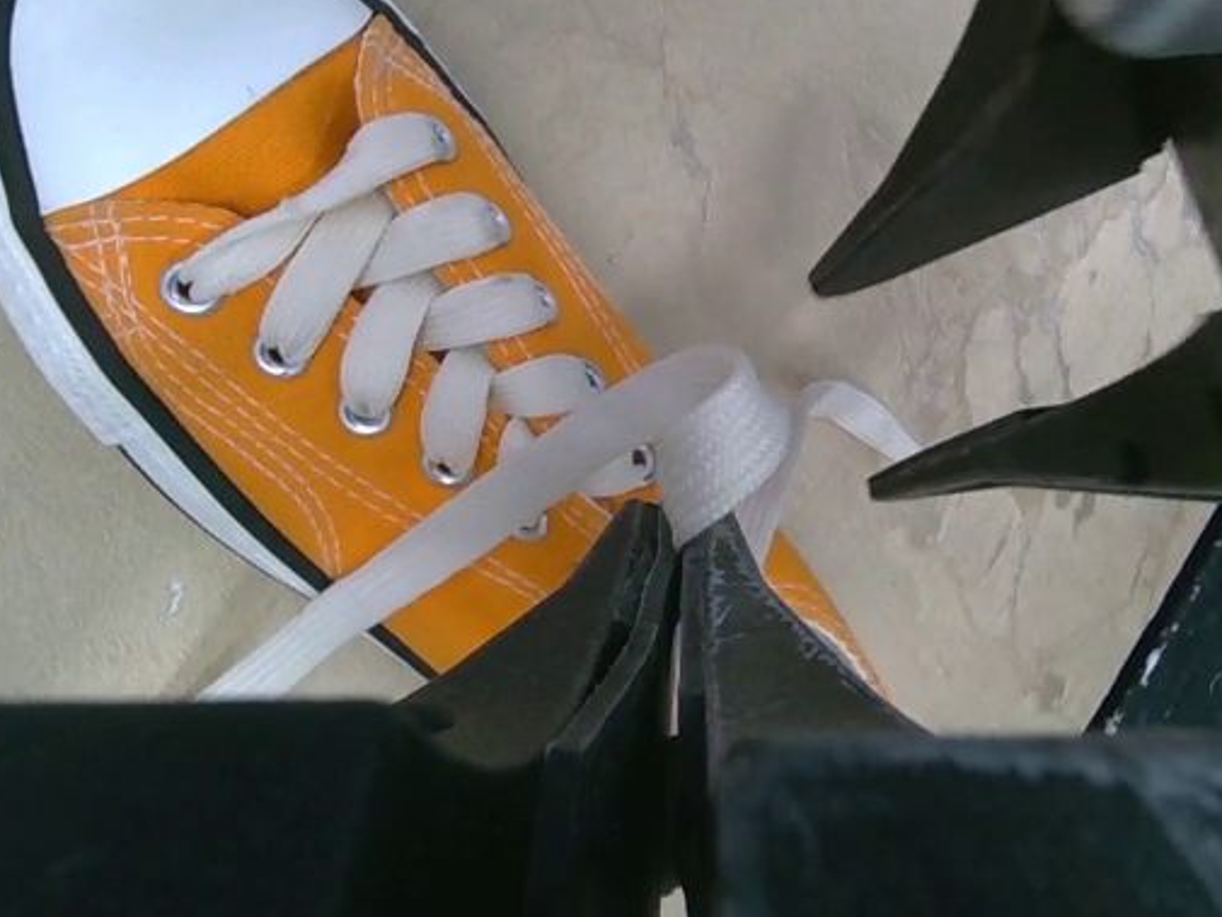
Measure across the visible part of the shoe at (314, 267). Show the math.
Real size ≈ 8.5 cm
Endpoints: (128, 453), (475, 109)
Size in the image = sqrt((475 - 128)^2 + (453 - 109)^2) = 489 px
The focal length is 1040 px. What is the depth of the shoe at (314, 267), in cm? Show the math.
Distance = focal length * real size / size in the image = 1040 * 8.5 / 489 = 18.1 cm
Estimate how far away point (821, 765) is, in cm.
3.2
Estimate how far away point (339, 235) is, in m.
0.172
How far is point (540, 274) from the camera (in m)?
0.189
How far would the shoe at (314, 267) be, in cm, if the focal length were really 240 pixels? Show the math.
Distance = focal length * real size / size in the image = 240 * 8.5 / 489 = 4.2 cm
